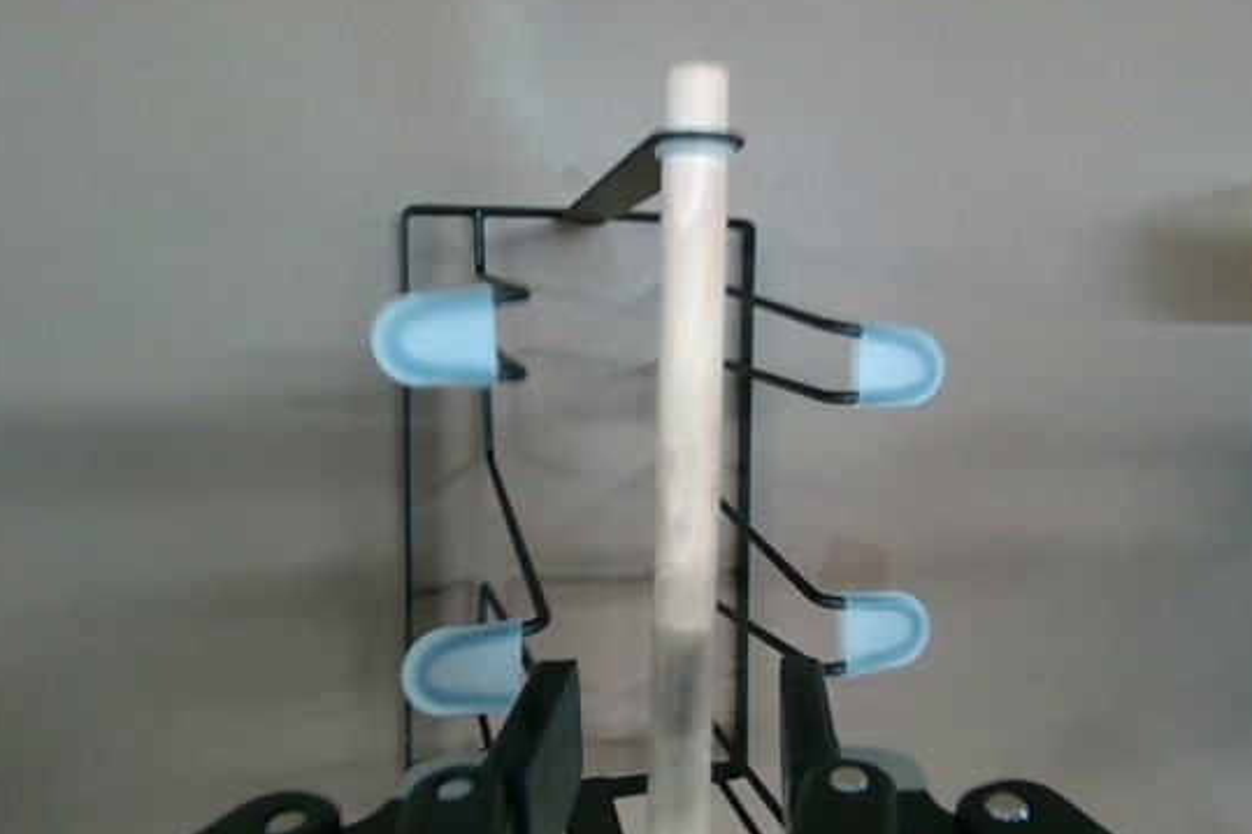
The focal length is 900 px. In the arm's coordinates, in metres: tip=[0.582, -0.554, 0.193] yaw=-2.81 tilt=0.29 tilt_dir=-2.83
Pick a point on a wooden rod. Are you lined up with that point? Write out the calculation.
Wooden rod: pixel (691, 475)
Going straight down, the gripper lands at: (654, 657)
Error right in the picture ≈ 0.009 m
Error up in the picture ≈ 0.038 m
Picture right, in the arm's axes = (cos(yaw), sin(yaw)) = (cos(-2.81), sin(-2.81)) = (-0.946, -0.326)
Picture up, in the arm's axes = (-sin(yaw), cos(yaw)) = (0.326, -0.946)
Move = error right × picture right + error up × picture up = 0.009 × (-0.946, -0.326) + 0.038 × (0.326, -0.946) = (0.004, -0.039) m
New position = tip + move = (0.582, -0.554) + (0.004, -0.039) = (0.586, -0.593) m
Length of the move = √(0.004² + (-0.039)²) = 0.039 m
Lined up (within 0.02 m)? 0.039 ≥ 0.02, so no
